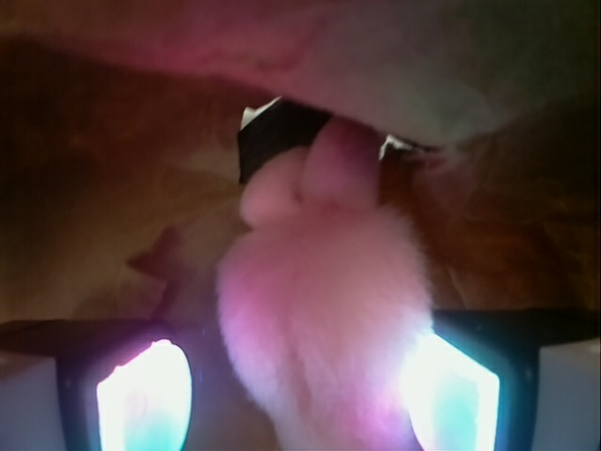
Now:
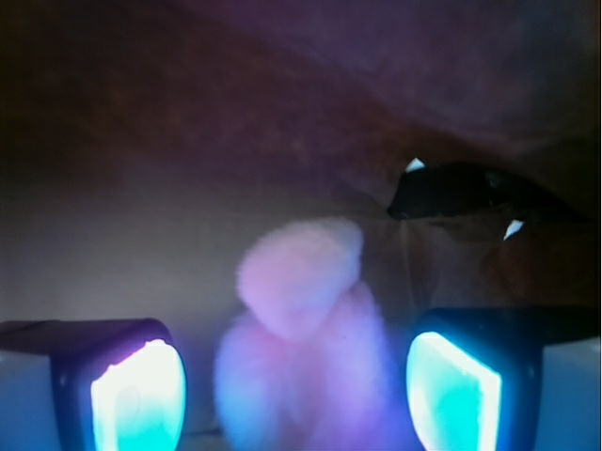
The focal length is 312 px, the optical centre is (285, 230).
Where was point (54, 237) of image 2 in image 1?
out of view
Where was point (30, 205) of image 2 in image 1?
out of view
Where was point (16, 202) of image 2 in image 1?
out of view
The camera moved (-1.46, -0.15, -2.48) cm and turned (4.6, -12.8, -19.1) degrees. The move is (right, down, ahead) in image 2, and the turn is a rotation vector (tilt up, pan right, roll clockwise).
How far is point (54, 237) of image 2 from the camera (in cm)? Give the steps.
Same point in image 1: out of view, so can't triangulate
Depth by eye: about 8.2 cm
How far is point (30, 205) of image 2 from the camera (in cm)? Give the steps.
Same point in image 1: out of view, so can't triangulate
Depth by eye: about 8.1 cm
